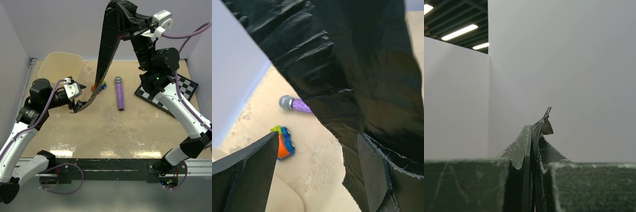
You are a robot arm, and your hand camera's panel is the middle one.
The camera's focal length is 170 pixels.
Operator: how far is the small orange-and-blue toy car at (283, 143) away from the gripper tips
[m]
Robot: 0.359 m
